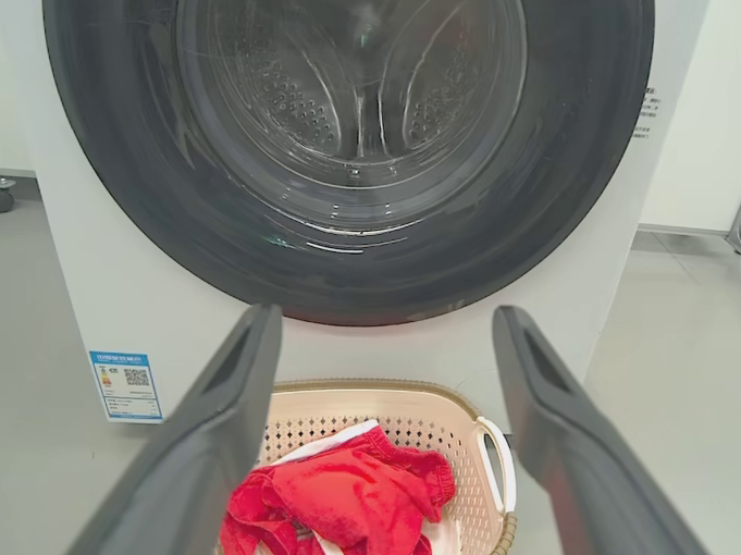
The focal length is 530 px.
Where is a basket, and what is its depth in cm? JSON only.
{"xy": [427, 418], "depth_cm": 56.4}
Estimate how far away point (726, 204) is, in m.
1.12
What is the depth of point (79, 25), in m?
0.37
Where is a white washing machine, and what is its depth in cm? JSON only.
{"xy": [345, 45], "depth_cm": 45.3}
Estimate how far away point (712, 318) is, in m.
1.01
